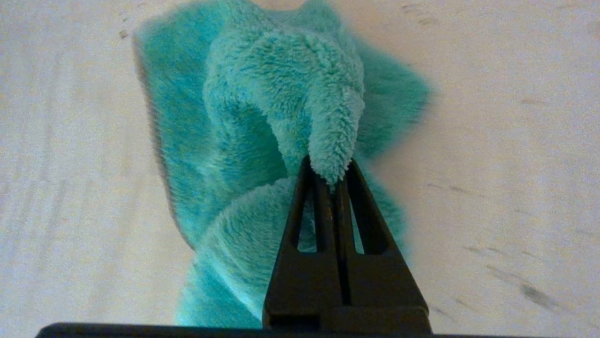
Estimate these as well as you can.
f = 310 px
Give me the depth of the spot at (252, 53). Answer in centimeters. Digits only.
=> 13.5
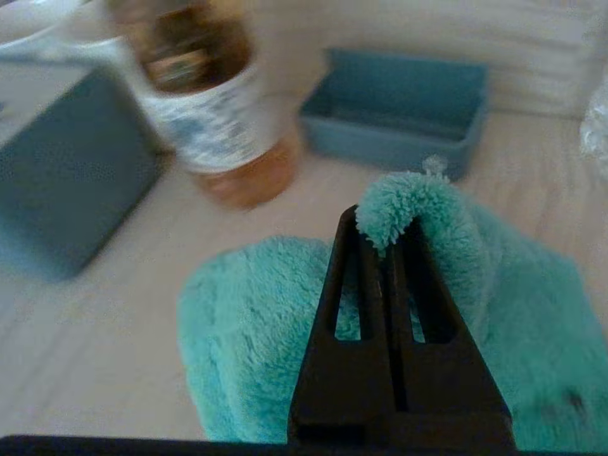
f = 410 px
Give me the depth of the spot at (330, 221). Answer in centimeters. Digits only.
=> 29.9
